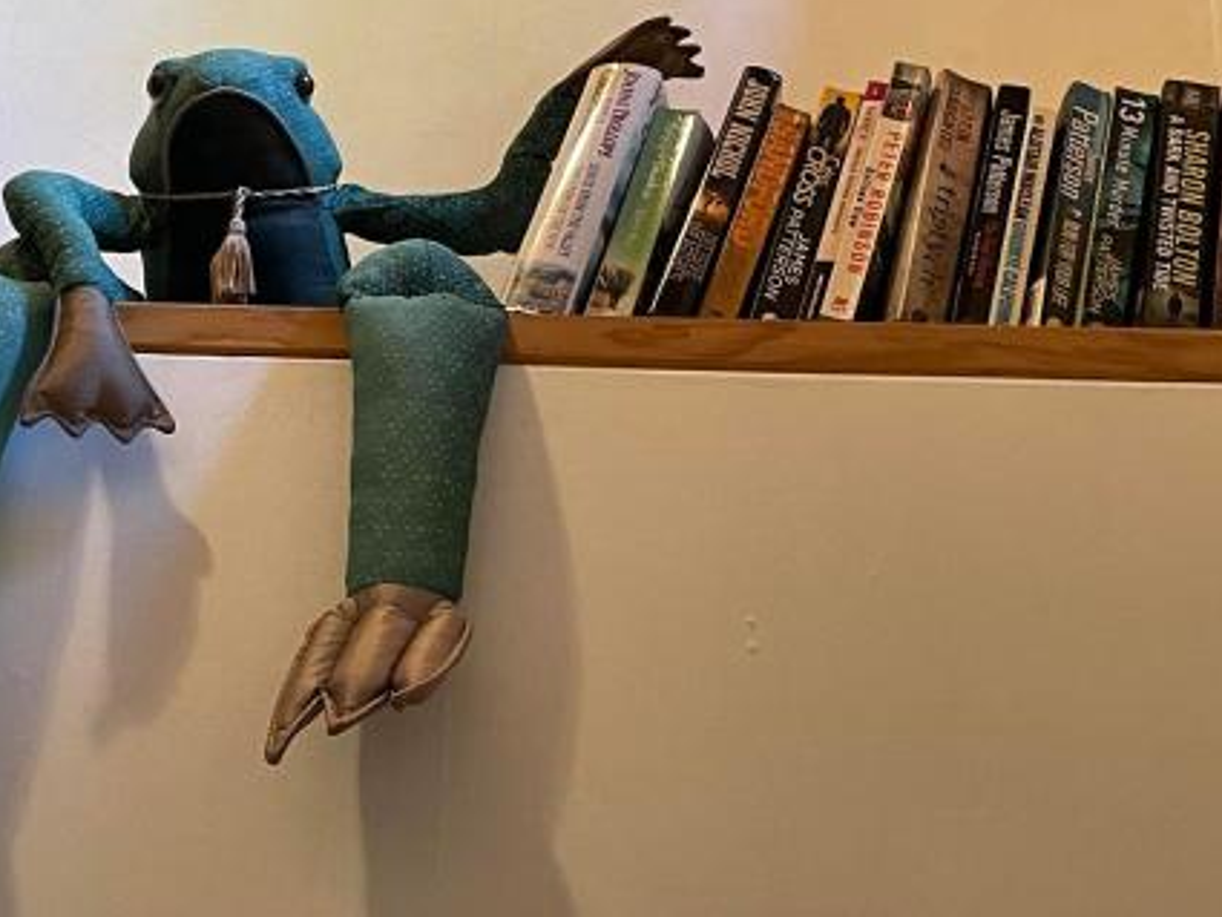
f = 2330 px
Could you tell me the width of the black book spine at pixel [717, 194]?
A: 0.04 m
B: 0.06 m
C: 0.03 m
D: 0.09 m
C
What's the 3D distance the book at pixel [878, 199] to the black book spine at pixel [717, 194]?
A: 0.12 m
B: 0.06 m
C: 0.23 m
A
i need the depth for the black book spine at pixel [717, 194]
A: 1.74 m
B: 3.52 m
A
Range to the book at pixel [878, 199]?
A: 3.68 m
B: 2.52 m
C: 1.73 m
C
What is the longest measurement of the black book spine at pixel [717, 194]?
A: 0.13 m
B: 0.20 m
B
